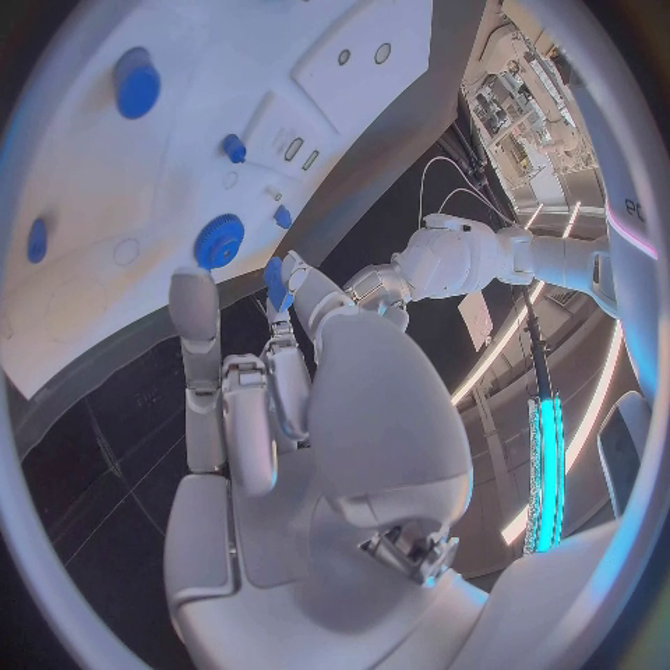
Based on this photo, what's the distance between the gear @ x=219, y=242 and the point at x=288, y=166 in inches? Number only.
3.9
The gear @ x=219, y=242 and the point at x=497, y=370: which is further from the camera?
point at x=497, y=370
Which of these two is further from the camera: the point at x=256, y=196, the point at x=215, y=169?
point at x=256, y=196
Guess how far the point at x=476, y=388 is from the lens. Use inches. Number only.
88.7
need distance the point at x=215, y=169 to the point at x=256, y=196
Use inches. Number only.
2.8
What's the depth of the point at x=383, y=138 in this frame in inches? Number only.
10.1
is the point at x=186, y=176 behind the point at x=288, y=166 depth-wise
No
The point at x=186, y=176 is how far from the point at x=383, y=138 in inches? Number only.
12.4
